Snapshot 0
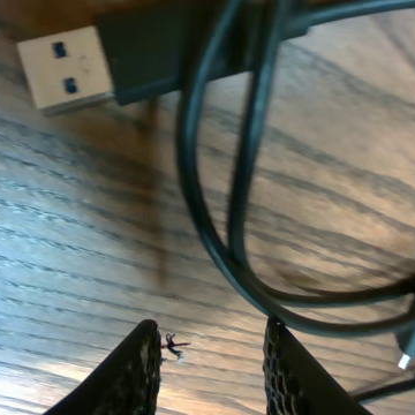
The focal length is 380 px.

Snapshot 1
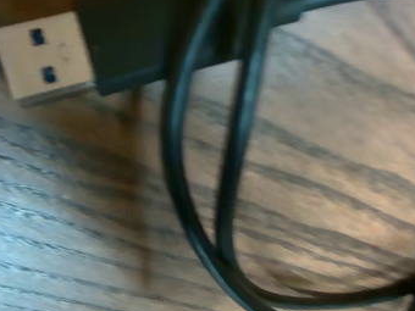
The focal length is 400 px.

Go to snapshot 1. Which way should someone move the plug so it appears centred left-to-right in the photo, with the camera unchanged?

right

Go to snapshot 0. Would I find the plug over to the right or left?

left

